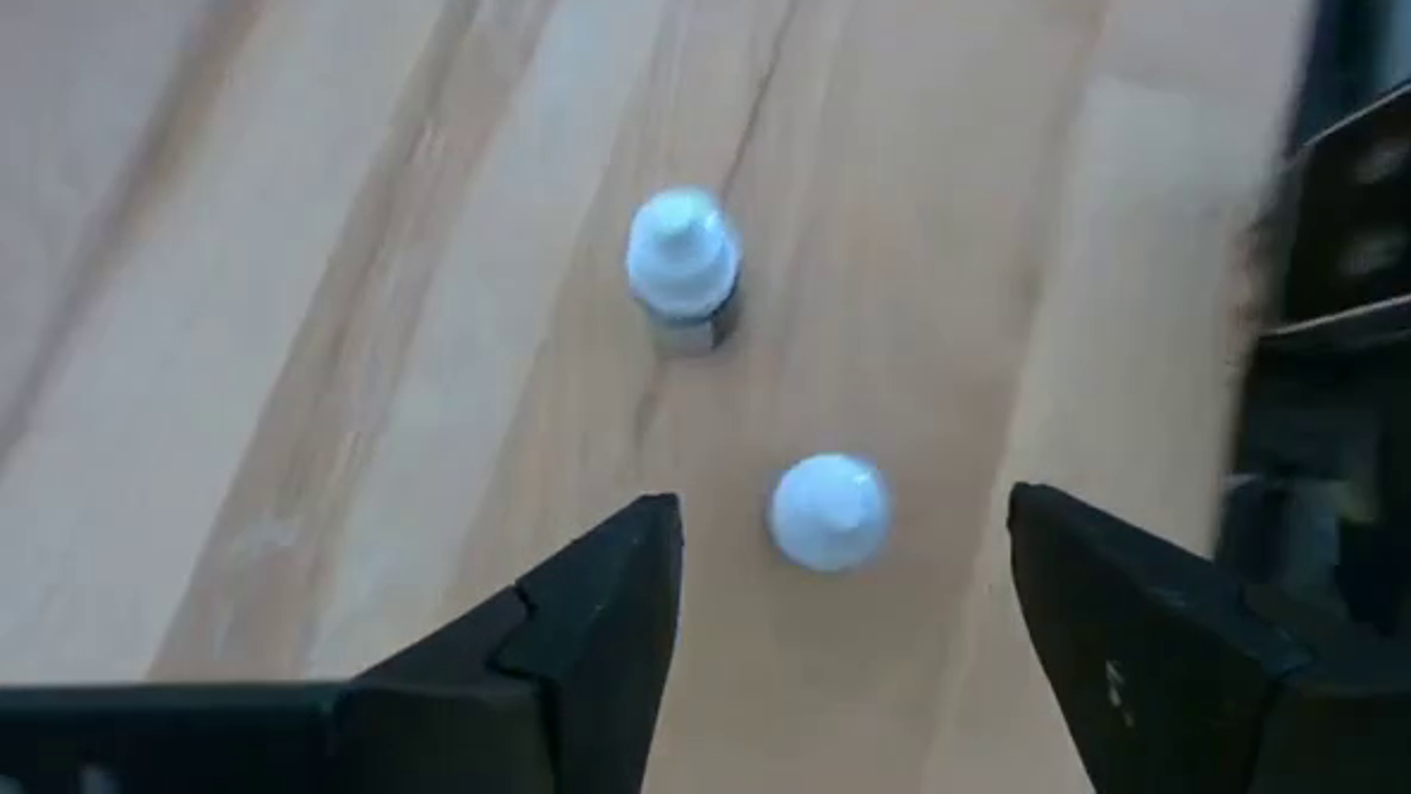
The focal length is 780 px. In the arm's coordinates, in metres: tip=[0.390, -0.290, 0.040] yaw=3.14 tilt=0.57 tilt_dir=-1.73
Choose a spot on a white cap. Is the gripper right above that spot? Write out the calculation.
White cap: pixel (828, 516)
Going straight down, the gripper lands at: (839, 509)
Gap right in the image ≈ -0.001 m
Gap up in the image ≈ -0.001 m
Image right, in the arm's axes = (cos(yaw), sin(yaw)) = (cos(3.14), sin(3.14)) = (-1.000, 0.002)
Image up, in the arm's axes = (-sin(yaw), cos(yaw)) = (-0.002, -1.000)
Move = gap right × image right + gap up × image up = -0.001 × (-1.000, 0.002) + (-0.001) × (-0.002, -1.000) = (0.001, 0.001) m
New position = tip + move = (0.390, -0.290) + (0.001, 0.001) = (0.391, -0.289) m
Length of the move = √(0.001² + 0.001²) = 0.001 m
Lined up (within 0.02 m)? 0.001 < 0.02, so yes
